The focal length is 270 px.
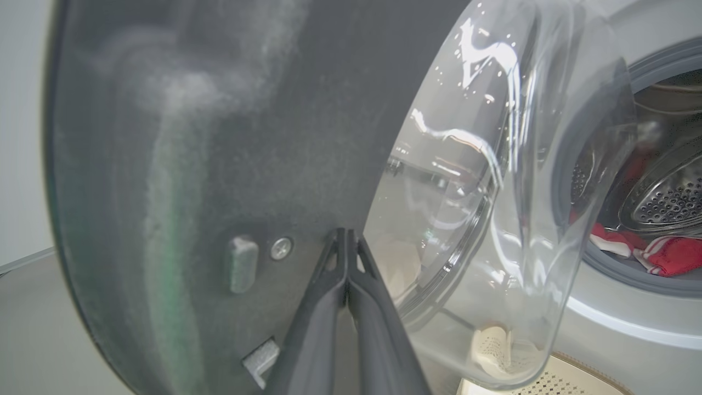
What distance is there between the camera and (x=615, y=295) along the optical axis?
1.301 feet

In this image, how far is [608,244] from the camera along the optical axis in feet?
1.28

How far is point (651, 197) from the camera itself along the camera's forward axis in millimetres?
358

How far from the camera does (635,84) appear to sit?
0.30 metres

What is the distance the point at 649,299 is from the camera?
0.37m

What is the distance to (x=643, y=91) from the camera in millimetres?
309

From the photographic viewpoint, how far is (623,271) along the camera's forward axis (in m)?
0.39

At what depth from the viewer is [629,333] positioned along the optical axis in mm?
395

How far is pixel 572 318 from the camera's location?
432 mm
